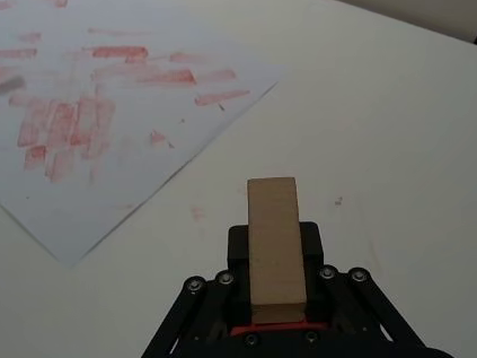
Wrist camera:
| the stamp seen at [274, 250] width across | 1.7 centimetres |
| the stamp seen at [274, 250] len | 4.9 centimetres |
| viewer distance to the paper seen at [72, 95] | 32.5 centimetres |
